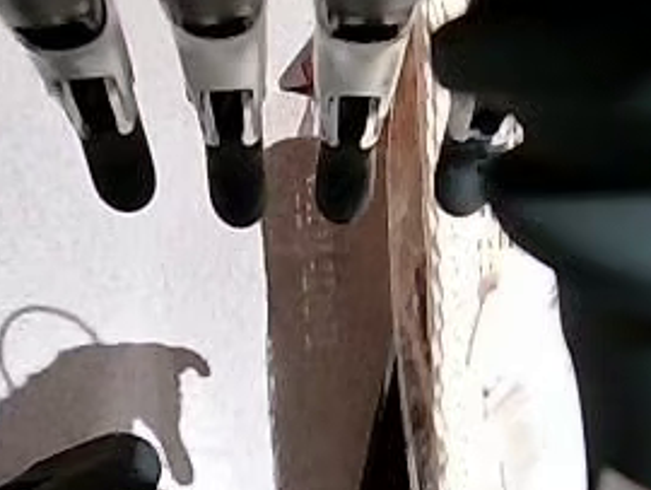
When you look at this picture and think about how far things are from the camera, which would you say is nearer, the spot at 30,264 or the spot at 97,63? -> The spot at 97,63 is nearer.
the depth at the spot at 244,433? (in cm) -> Depth: 59.2cm.
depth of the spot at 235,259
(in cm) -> 60.4cm from the camera.
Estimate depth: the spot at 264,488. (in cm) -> Somewhere near 58.8cm.
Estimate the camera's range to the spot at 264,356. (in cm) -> Somewhere near 60.6cm.
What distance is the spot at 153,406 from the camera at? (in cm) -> 58.1cm, roughly.
